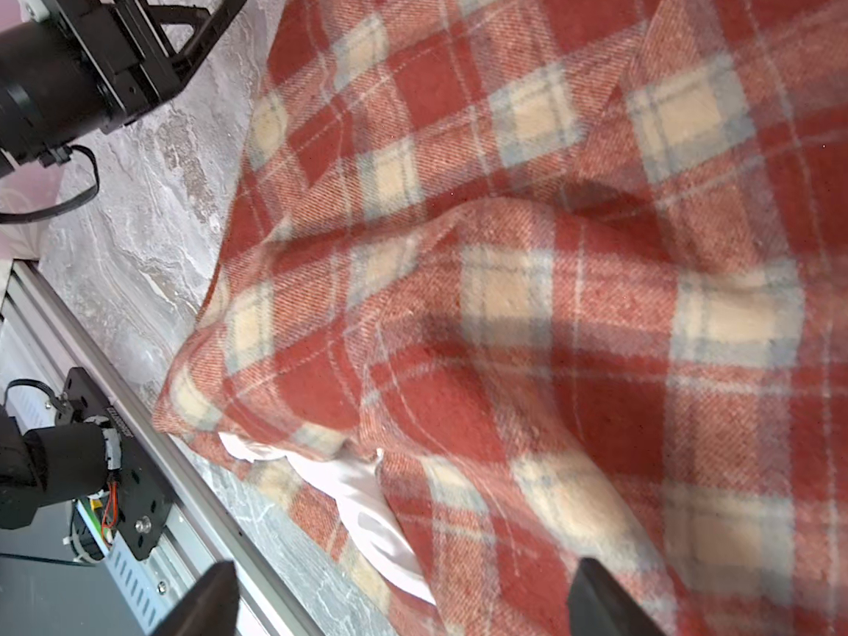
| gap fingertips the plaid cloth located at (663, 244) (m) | 0.198 |
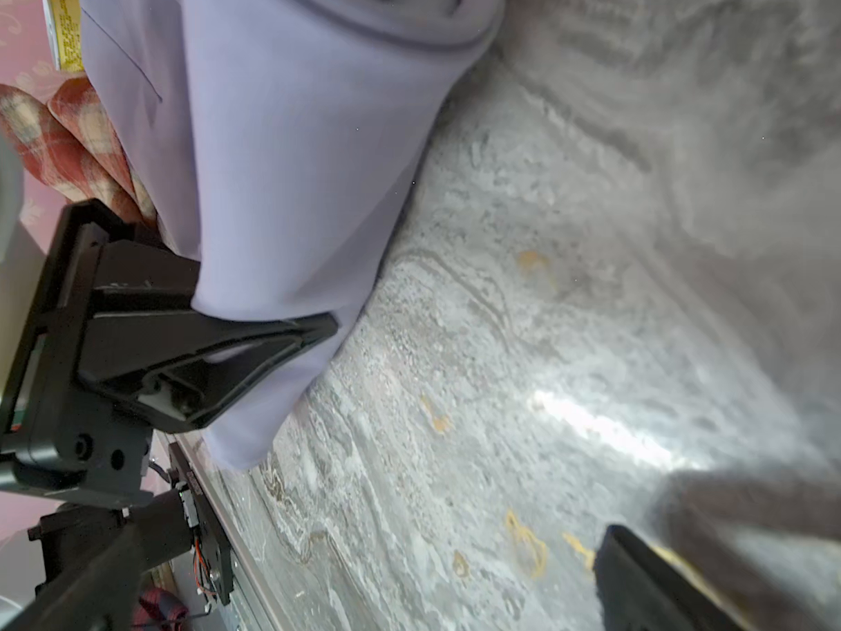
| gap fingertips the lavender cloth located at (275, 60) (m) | 0.090 |
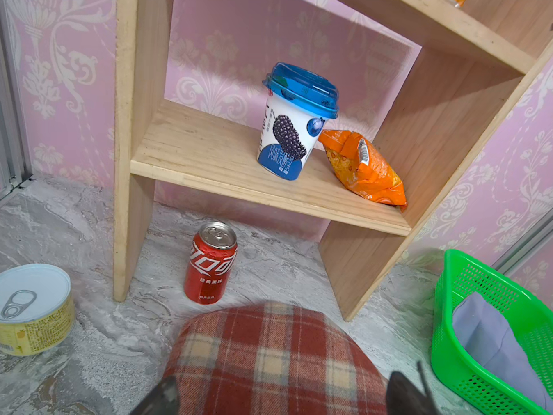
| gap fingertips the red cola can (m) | 0.308 |
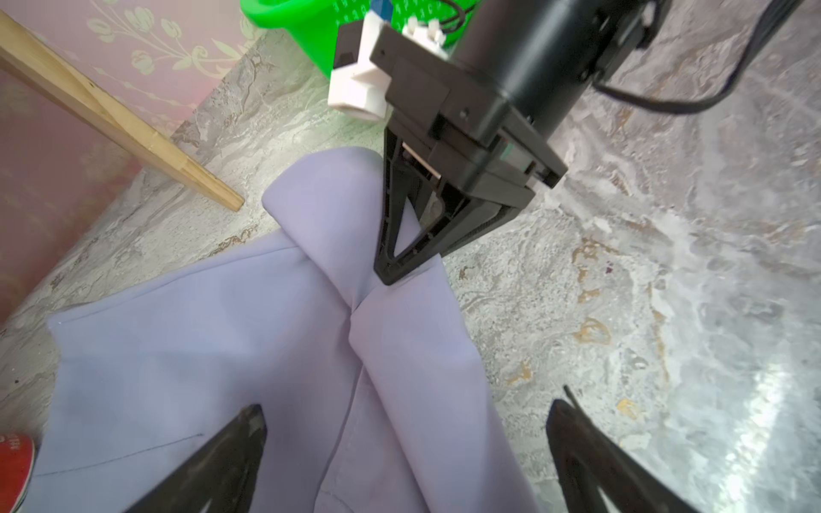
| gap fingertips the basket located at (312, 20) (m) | 0.260 |
